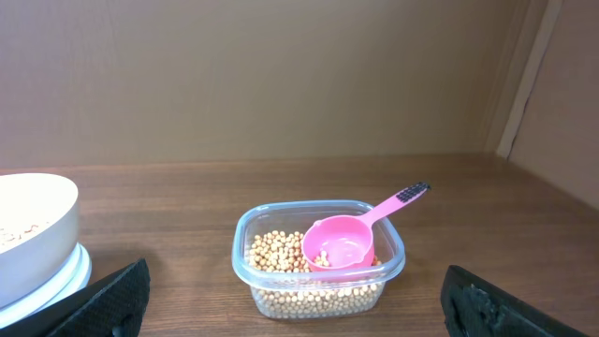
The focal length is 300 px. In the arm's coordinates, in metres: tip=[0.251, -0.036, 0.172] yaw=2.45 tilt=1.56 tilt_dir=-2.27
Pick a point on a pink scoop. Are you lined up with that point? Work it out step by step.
Pink scoop: pixel (338, 235)
Spot straight below the gripper: below the picture
Gap right in the picture ~ 0.047 m
Gap up in the picture ~ 0.202 m
Picture right, in the arm's axes = (cos(yaw), sin(yaw)) = (cos(2.45), sin(2.45)) = (-0.770, 0.638)
Picture up, in the arm's axes = (-sin(yaw), cos(yaw)) = (-0.638, -0.770)
Move = gap right * picture right + gap up * picture up = 0.047 * (-0.770, 0.638) + 0.202 * (-0.638, -0.770) = (-0.165, -0.126) m
New position = tip + move = (0.251, -0.036) + (-0.165, -0.126) = (0.086, -0.162) m
Distance to move = sqrt((-0.165)**2 + (-0.126)**2) = 0.208 m
Lined up (within 0.02 m)? 0.208 >= 0.02, so no
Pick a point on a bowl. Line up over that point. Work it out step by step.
Bowl: pixel (38, 195)
Spot straight below the gripper: below the picture
Gap right in the picture ~ -0.288 m
Gap up in the picture ~ 0.220 m
Picture right, in the arm's axes = (cos(yaw), sin(yaw)) = (cos(2.45), sin(2.45)) = (-0.770, 0.638)
Picture up, in the arm's axes = (-sin(yaw), cos(yaw)) = (-0.638, -0.770)
Move = gap right * picture right + gap up * picture up = -0.288 * (-0.770, 0.638) + 0.220 * (-0.638, -0.770) = (0.081, -0.353) m
New position = tip + move = (0.251, -0.036) + (0.081, -0.353) = (0.332, -0.389) m
Distance to move = sqrt(0.081**2 + (-0.353)**2) = 0.362 m
Already lined up (within 0.02 m)? 0.362 >= 0.02, so no
